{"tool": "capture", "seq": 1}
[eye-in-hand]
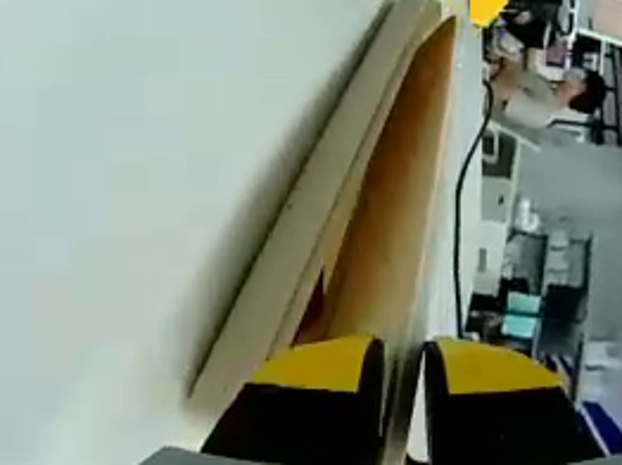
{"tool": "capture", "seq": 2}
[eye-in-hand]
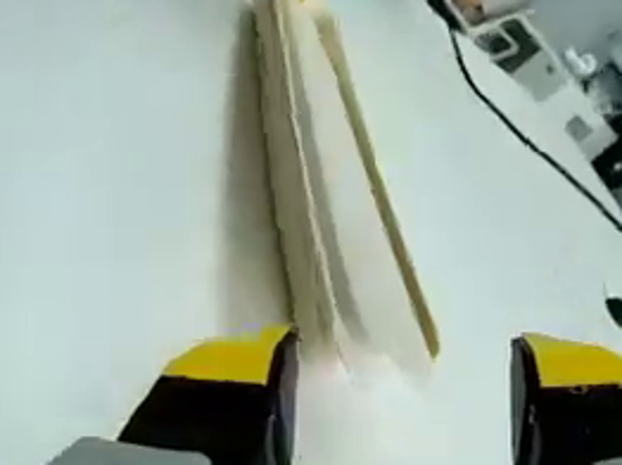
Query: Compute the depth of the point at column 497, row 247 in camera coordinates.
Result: 13.3 inches
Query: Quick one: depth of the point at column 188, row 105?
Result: 7.7 inches
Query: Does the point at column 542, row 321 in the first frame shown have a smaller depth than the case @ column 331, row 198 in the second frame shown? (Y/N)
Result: N
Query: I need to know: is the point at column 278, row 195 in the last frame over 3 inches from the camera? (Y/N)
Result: Y
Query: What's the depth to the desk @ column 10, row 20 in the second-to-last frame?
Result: 2.7 inches
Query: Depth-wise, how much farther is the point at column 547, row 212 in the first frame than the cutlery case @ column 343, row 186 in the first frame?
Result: 191.1 inches
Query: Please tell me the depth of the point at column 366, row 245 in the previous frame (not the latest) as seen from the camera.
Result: 6.7 inches
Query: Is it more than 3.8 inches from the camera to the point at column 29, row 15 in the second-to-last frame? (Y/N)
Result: N
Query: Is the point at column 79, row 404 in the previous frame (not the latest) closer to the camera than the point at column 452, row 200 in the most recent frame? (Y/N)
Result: Y
